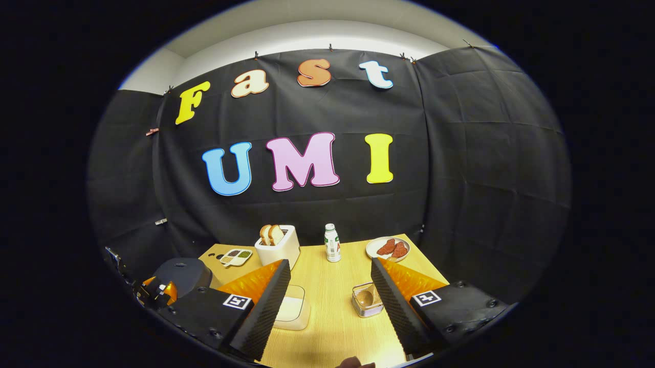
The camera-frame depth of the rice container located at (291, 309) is 35.8 centimeters.
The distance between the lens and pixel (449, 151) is 78.5 centimeters.
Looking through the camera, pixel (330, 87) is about 78.5 centimeters away.
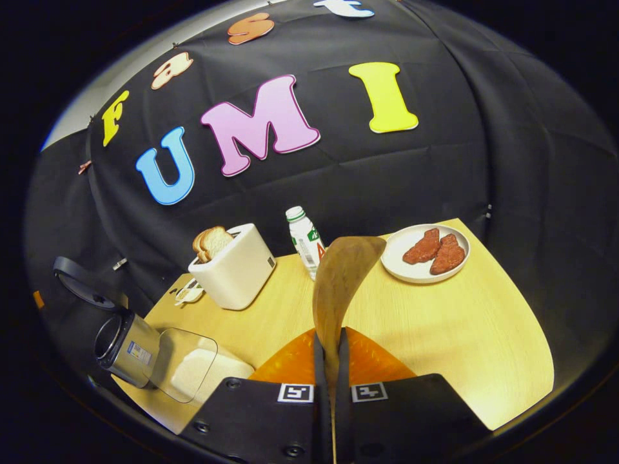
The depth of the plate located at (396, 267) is 40.0 centimeters.
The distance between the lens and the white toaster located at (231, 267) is 46.1 centimeters.
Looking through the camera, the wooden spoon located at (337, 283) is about 10.5 centimeters away.
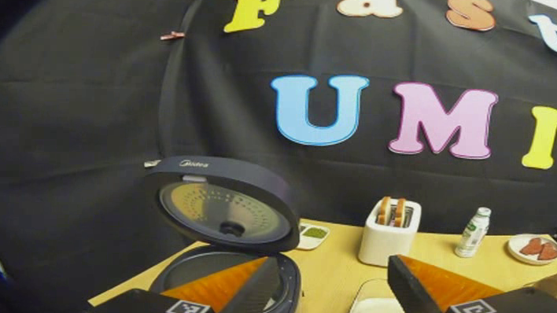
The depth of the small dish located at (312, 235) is 76.4 centimeters.
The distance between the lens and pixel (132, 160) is 92.5 centimeters.
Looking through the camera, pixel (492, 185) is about 60.7 centimeters away.
